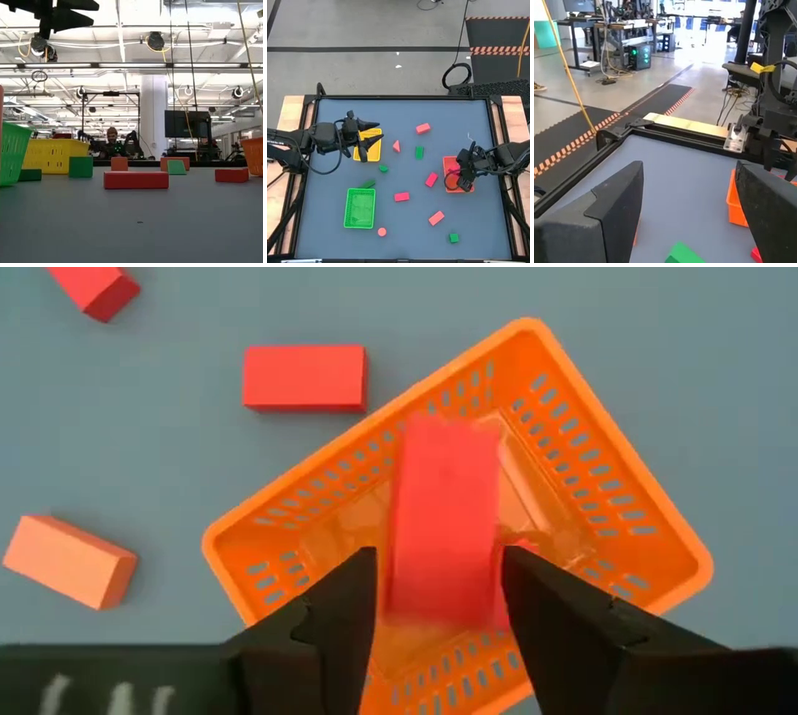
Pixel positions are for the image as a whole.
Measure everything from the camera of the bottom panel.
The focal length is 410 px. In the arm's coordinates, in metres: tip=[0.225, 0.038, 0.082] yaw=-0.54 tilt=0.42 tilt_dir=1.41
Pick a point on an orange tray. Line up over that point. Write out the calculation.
Orange tray: pixel (600, 480)
Spot straight below the gripper: (438, 562)
Gap right in the picture ≈ 0.060 m
Gap up in the picture ≈ 0.025 m
Picture right, in the arm's axes = (cos(yaw), sin(yaw)) = (cos(-0.54), sin(-0.54)) = (0.858, -0.514)
Picture up, in the arm's axes = (-sin(yaw), cos(yaw)) = (0.514, 0.858)
Move = gap right × picture right + gap up × picture up = 0.060 × (0.858, -0.514) + 0.025 × (0.514, 0.858) = (0.064, -0.009) m
Goal = tip + move = (0.225, 0.038) + (0.064, -0.009) = (0.289, 0.029) m
Distance to move = √(0.064² + (-0.009)²) = 0.065 m
Already lined up (within 0.02 m)? 0.065 ≥ 0.02, so no
